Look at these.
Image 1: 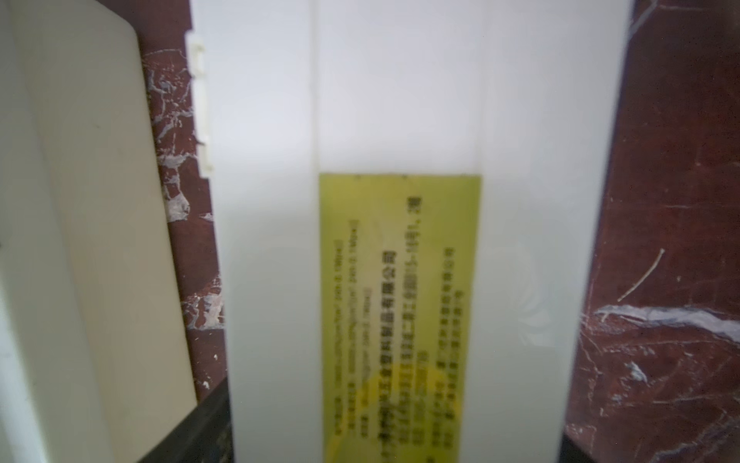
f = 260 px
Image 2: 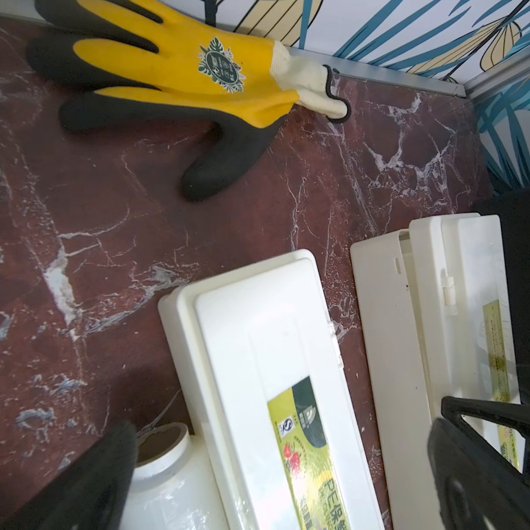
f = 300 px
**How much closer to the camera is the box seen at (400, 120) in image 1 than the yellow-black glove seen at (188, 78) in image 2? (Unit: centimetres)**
17.0

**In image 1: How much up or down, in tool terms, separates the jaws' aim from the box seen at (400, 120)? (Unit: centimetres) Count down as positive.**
-8.3

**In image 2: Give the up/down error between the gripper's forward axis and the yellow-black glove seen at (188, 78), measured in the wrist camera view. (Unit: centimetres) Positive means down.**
-10.4

